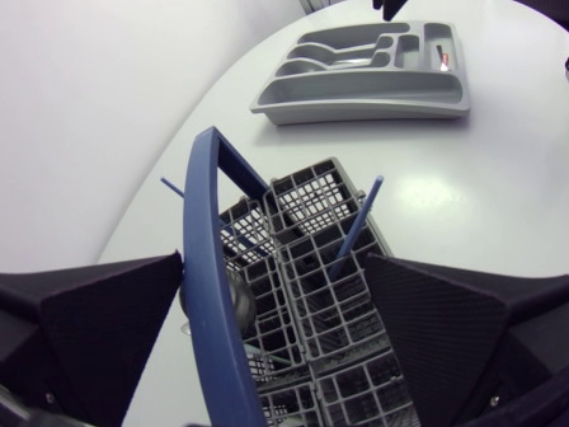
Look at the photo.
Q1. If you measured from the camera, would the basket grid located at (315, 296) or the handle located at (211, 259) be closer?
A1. the handle

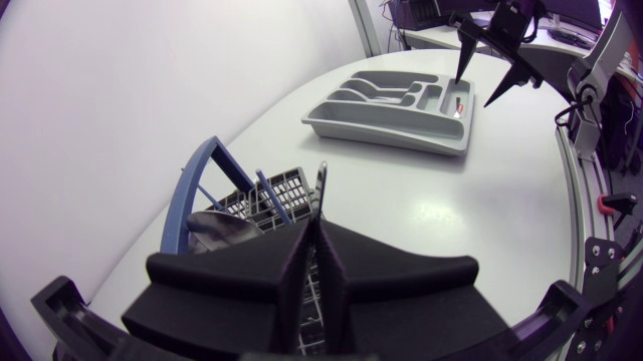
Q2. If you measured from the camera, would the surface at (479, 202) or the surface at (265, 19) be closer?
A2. the surface at (479, 202)

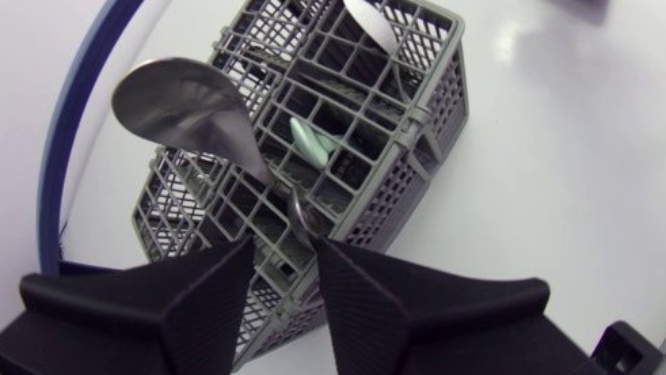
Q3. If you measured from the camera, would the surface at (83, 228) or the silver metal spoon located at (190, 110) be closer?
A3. the silver metal spoon located at (190, 110)

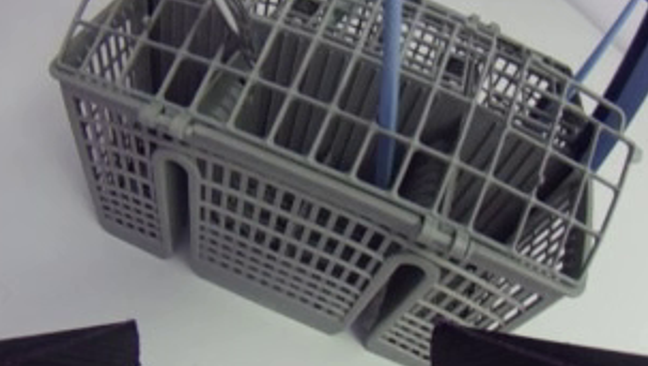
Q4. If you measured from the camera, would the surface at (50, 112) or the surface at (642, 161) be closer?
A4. the surface at (50, 112)

